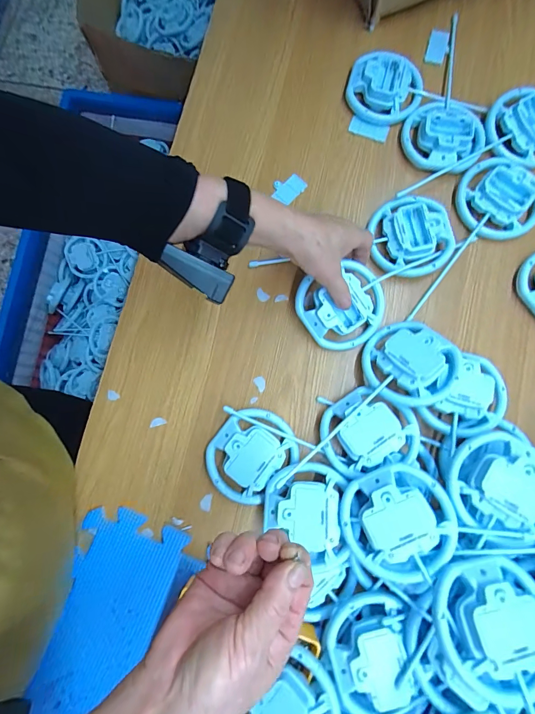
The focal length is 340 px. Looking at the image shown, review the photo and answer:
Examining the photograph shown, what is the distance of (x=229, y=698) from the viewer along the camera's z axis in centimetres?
18.4

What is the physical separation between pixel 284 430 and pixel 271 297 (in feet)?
0.545

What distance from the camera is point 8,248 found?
1.327 metres

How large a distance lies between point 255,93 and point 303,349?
371 millimetres

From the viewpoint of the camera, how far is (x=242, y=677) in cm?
18.7

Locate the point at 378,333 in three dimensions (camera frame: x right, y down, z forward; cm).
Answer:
(13.5, -2.9, 41.7)

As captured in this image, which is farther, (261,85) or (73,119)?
(261,85)

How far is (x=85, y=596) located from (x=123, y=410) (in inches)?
8.05

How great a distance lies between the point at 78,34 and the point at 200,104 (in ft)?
5.079

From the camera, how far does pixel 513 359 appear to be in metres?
0.426

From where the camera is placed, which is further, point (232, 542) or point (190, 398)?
point (190, 398)

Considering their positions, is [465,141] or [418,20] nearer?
[465,141]

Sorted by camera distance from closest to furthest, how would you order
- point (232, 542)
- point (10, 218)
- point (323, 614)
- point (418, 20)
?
point (232, 542)
point (10, 218)
point (323, 614)
point (418, 20)

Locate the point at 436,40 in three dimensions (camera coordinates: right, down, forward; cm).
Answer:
(23.9, -44.8, 48.5)

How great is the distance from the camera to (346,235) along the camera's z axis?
1.164ft

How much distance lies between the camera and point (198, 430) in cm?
41.4

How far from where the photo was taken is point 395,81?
455mm

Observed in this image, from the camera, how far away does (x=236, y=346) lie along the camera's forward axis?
432mm

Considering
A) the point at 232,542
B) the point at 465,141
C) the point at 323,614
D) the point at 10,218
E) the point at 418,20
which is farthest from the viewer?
the point at 418,20

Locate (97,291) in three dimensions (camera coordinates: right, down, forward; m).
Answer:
(-0.457, -0.175, 0.919)

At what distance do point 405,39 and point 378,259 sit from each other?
0.373 meters

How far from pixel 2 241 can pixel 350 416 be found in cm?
157.0

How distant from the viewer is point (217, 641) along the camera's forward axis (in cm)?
19.5
